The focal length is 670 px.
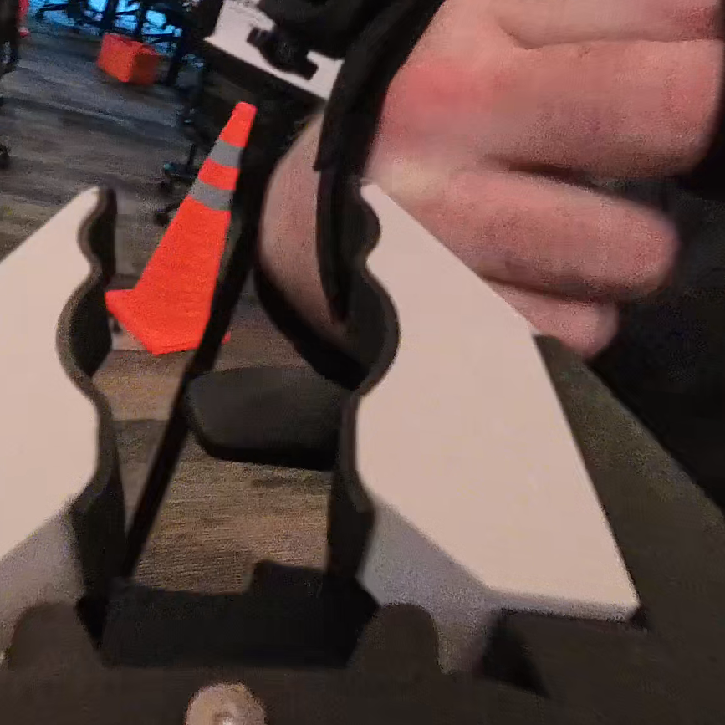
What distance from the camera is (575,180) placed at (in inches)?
5.74

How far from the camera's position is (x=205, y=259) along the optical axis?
6.058 ft

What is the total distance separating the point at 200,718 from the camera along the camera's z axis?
0.178 feet

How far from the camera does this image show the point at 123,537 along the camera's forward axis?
0.078 m

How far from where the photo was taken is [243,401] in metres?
0.483

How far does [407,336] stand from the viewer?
0.312 ft

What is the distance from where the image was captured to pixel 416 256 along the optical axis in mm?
110

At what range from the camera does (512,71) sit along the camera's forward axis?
0.136 m

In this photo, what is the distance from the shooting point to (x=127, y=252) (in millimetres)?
2273
